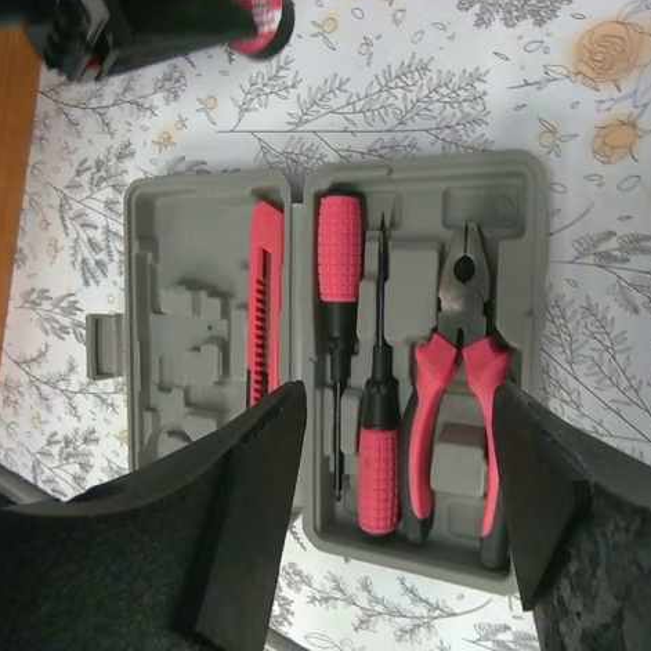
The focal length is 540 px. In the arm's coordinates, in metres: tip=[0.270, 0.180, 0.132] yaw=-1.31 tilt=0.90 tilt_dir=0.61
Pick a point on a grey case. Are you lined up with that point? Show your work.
Grey case: pixel (176, 343)
Where the gripper would land, going straight down: (492, 355)
Offset right in the image ≈ -0.202 m
Offset up in the image ≈ -0.001 m
Image right, in the arm's axes = (cos(yaw), sin(yaw)) = (cos(-1.31), sin(-1.31)) = (0.258, -0.966)
Image up, in the arm's axes = (-sin(yaw), cos(yaw)) = (0.966, 0.258)
Move = offset right × image right + offset up × image up = -0.202 × (0.258, -0.966) + (-0.001) × (0.966, 0.258) = (-0.053, 0.195) m
New position = tip + move = (0.270, 0.180) + (-0.053, 0.195) = (0.217, 0.375) m
Distance to move = √((-0.053)² + 0.195²) = 0.202 m
Lined up (within 0.02 m)? 0.202 ≥ 0.02, so no
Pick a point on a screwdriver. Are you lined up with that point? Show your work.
Screwdriver: pixel (378, 437)
Where the gripper would land, going straight down: (492, 355)
Offset right in the image ≈ -0.057 m
Offset up in the image ≈ -0.043 m
Image right, in the arm's axes = (cos(yaw), sin(yaw)) = (cos(-1.31), sin(-1.31)) = (0.258, -0.966)
Image up, in the arm's axes = (-sin(yaw), cos(yaw)) = (0.966, 0.258)
Move = offset right × image right + offset up × image up = -0.057 × (0.258, -0.966) + (-0.043) × (0.966, 0.258) = (-0.056, 0.044) m
New position = tip + move = (0.270, 0.180) + (-0.056, 0.044) = (0.214, 0.224) m
Distance to move = √((-0.056)² + 0.044²) = 0.071 m
Lined up (within 0.02 m)? 0.071 ≥ 0.02, so no
